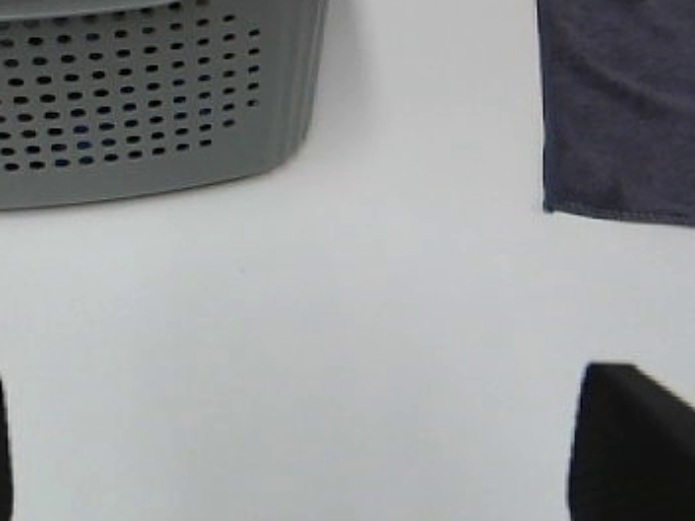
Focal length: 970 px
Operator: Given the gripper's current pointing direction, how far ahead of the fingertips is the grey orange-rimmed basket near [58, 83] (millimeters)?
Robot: 262 mm ahead.
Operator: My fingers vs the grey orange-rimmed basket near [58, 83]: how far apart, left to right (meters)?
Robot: 0.08 m to the left, approximately.
